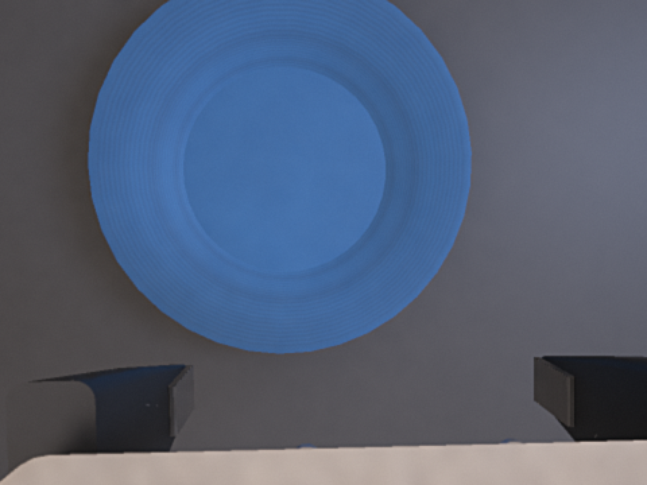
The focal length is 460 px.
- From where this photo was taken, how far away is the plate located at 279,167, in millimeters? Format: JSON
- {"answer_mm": 203}
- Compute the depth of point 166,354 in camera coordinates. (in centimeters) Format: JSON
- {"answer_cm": 21.7}
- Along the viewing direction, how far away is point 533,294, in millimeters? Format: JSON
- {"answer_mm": 233}
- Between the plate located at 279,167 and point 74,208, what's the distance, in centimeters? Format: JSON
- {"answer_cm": 9.1}
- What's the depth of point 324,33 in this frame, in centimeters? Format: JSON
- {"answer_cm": 18.8}
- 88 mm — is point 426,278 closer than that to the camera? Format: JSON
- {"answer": false}
